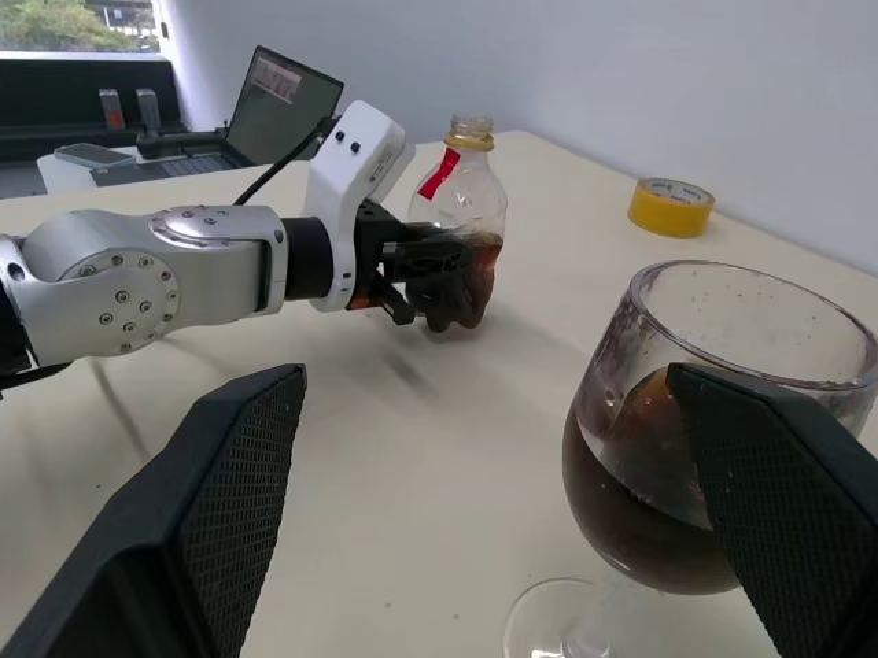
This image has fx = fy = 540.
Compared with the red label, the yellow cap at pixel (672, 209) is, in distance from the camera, farther.
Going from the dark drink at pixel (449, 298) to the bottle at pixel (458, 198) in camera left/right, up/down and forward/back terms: 0.6 centimeters right, 6.7 centimeters up and 1.0 centimeters back.
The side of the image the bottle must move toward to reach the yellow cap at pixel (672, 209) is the right.
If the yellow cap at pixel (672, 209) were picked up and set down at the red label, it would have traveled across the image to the left.
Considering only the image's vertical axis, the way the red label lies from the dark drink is up.
